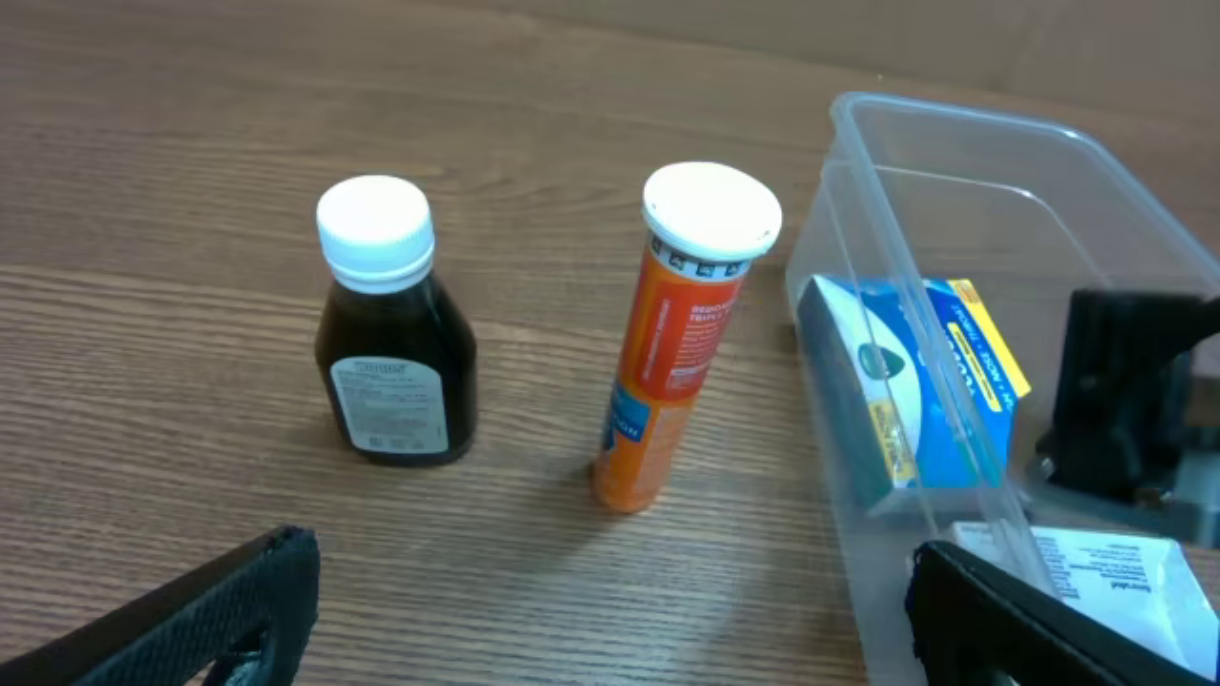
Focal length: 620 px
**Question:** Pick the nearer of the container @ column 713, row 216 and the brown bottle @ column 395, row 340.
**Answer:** container

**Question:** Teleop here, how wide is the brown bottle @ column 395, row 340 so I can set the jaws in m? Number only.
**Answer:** 0.043

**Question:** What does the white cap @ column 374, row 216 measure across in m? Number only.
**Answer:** 0.028

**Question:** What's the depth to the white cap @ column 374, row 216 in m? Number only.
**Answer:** 0.165

